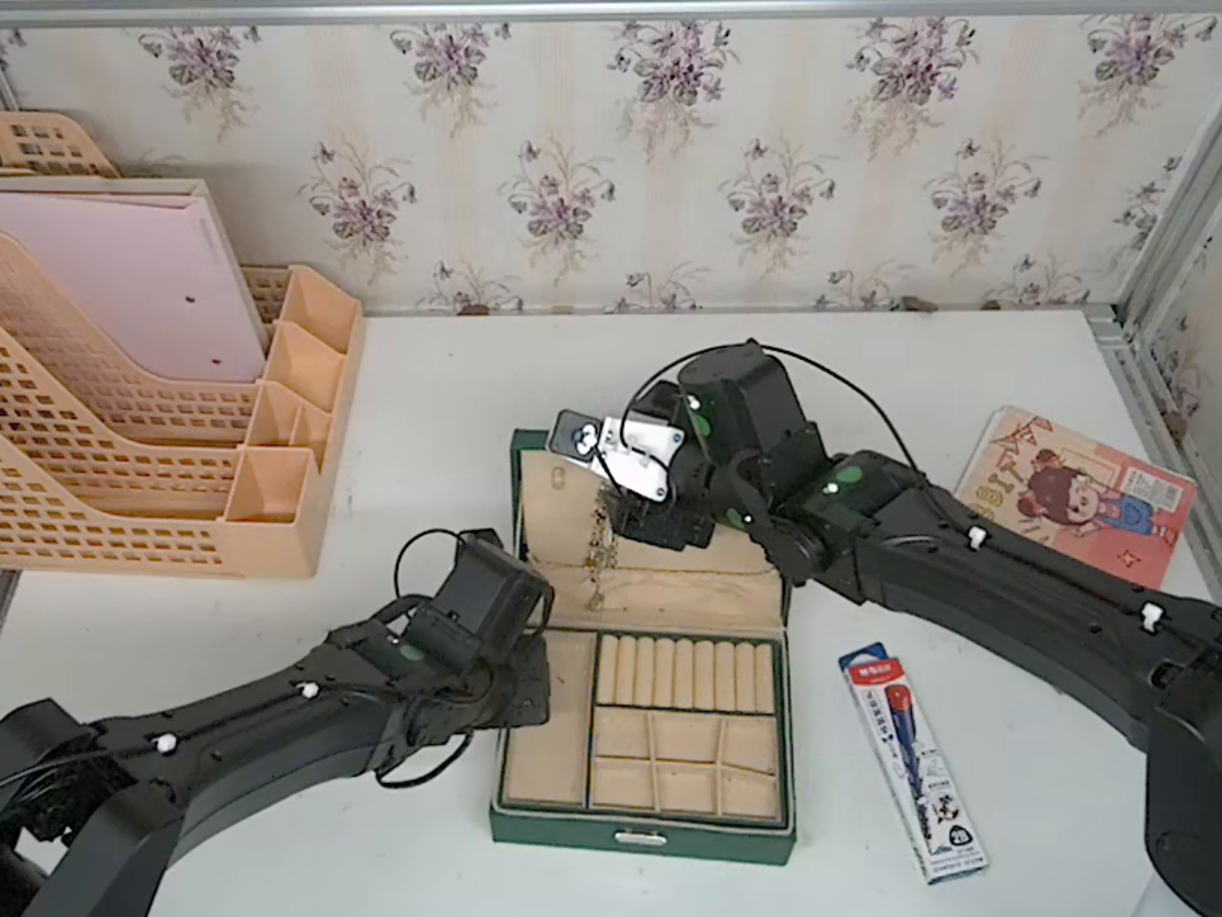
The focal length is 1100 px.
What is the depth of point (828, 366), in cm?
71.1
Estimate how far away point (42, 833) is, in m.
0.485
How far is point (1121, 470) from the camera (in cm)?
109.0
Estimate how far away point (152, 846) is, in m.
0.438
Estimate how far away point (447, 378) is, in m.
1.187
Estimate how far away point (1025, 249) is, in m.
1.232
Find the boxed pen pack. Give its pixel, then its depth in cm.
(945, 843), 84.8 cm
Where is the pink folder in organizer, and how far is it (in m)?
(164, 295), 0.970 m
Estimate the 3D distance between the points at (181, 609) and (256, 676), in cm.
45.8
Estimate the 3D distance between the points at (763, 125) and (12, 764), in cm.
89.3
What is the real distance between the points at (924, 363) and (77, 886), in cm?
101.6
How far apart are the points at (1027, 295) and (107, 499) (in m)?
1.024
